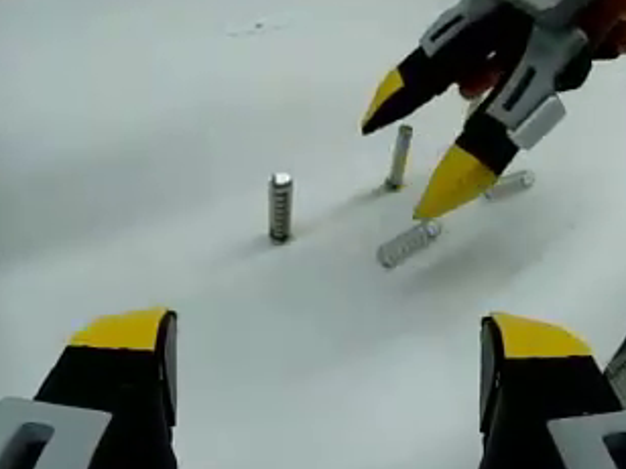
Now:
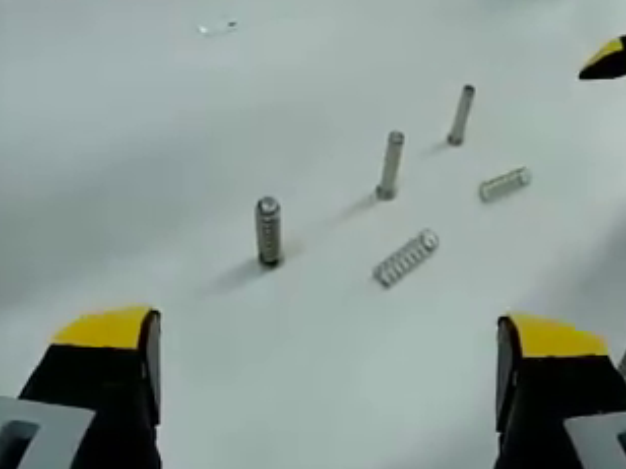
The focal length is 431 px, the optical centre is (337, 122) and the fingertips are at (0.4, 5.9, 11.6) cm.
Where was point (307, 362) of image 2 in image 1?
[308, 333]
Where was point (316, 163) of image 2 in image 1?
[329, 153]
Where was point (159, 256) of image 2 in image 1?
[173, 229]
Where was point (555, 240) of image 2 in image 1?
[553, 240]
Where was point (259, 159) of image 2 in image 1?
[274, 148]
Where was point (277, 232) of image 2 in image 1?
[288, 207]
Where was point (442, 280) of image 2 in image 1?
[442, 268]
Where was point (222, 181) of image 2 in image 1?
[238, 165]
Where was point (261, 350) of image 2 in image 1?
[265, 318]
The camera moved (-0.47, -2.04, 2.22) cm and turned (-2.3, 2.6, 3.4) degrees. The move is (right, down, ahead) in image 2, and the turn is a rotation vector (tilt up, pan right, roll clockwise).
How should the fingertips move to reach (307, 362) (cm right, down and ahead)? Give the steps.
In image 1: (308, 333)
Lens distortion: too large to triangulate
Depth ~ 22.2 cm
Right of the camera ~ -1.7 cm
Down from the camera ~ 13.9 cm
From the fingertips = (right, down, depth) - fingertips = (-1.7, 13.9, 22.2) - (0.4, 5.9, 11.6) = (-2.1, 8.0, 10.6) cm
Between the fingers? no
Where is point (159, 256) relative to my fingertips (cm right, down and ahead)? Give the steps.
In image 1: (173, 229)
Lens distortion: too large to triangulate
Depth ~ 27.4 cm
Right of the camera ~ -12.5 cm
Down from the camera ~ 9.4 cm
From the fingertips = (right, down, depth) - fingertips = (-12.5, 9.4, 27.4) - (0.4, 5.9, 11.6) = (-12.9, 3.5, 15.8) cm
Between the fingers? no
